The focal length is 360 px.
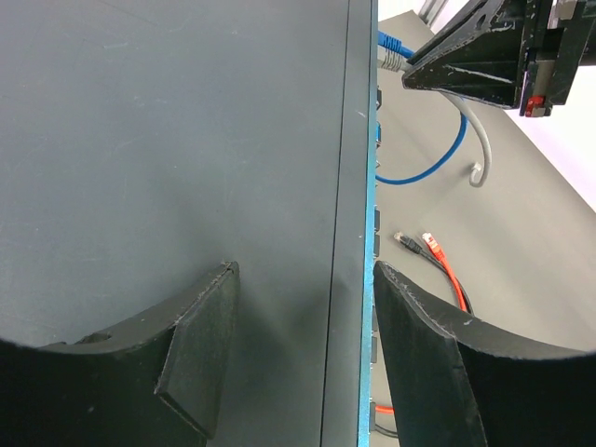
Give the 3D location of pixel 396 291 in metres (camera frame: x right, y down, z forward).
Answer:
(0.029, 0.020, 0.111)

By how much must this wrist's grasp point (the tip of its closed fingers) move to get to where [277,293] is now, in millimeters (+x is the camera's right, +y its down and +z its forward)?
(-12, 11, 8)

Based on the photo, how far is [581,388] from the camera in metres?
0.040

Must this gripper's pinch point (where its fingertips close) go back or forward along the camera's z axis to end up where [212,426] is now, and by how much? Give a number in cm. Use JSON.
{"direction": "back", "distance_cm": 3.7}

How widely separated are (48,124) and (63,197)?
1.38 inches

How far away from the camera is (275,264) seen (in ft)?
0.529

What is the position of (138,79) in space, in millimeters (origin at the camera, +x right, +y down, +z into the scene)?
(-78, -69, 171)

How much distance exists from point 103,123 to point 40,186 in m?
0.038

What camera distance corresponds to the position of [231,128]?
177 mm

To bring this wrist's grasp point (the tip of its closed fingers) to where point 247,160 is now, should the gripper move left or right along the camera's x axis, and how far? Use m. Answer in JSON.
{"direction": "left", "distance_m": 0.027}

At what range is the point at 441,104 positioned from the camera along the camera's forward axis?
2.156 ft

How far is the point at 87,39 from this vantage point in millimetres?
170

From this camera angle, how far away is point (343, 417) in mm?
147

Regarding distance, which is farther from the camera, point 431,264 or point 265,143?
point 431,264

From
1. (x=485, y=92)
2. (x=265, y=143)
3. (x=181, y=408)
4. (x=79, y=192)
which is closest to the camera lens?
(x=181, y=408)

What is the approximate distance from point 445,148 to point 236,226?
0.548 meters

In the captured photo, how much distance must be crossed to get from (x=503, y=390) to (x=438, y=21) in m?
0.888

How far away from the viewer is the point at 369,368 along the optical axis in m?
0.158

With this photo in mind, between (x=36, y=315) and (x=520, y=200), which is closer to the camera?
(x=36, y=315)

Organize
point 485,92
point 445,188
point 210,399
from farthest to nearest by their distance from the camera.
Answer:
point 445,188
point 485,92
point 210,399

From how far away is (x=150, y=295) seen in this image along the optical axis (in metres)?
0.142

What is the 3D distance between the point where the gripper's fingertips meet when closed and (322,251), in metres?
0.022

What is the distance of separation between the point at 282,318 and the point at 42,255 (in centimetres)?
9.5

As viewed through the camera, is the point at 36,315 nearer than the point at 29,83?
Yes

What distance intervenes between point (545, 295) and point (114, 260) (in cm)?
61.6

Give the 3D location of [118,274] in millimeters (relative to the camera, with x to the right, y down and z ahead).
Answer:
(-71, 19, 139)

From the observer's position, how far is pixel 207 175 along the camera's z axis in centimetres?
16.6
